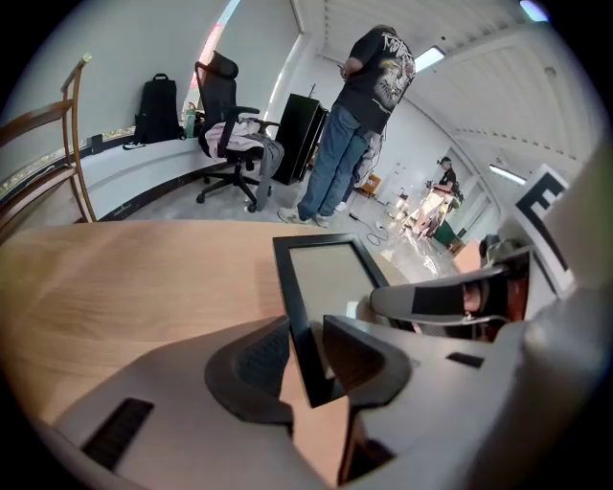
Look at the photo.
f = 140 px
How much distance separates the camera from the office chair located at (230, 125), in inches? ~25.8 inches
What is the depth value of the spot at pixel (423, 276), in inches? ~60.6 inches
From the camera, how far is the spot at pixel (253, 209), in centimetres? ~109.0 centimetres
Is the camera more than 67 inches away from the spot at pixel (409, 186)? yes
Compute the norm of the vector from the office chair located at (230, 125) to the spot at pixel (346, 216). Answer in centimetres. ~155.8 centimetres
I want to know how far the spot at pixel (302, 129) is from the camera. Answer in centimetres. ~141.1 centimetres
